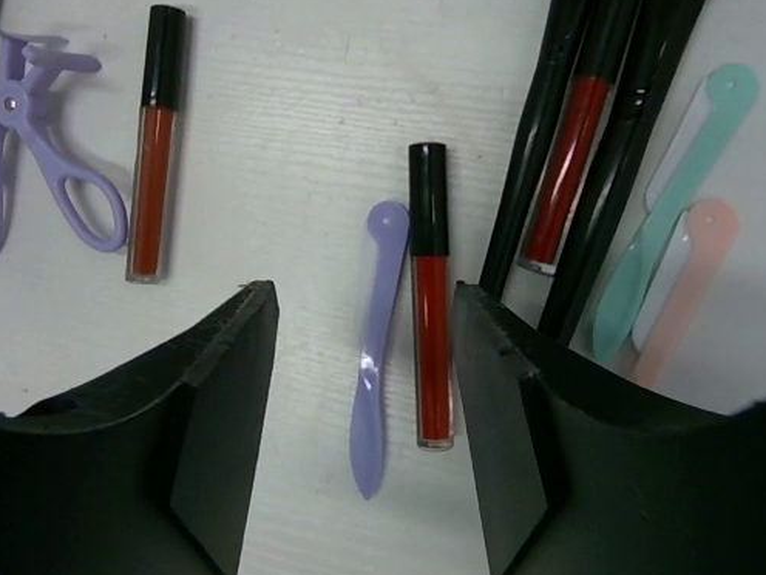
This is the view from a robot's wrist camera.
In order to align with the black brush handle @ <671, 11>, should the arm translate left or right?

Right

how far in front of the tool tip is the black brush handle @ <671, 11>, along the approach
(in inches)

About 3.7 inches

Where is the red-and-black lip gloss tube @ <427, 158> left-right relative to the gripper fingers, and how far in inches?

0.8 inches right

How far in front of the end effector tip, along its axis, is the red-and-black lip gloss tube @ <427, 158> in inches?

About 2.7 inches

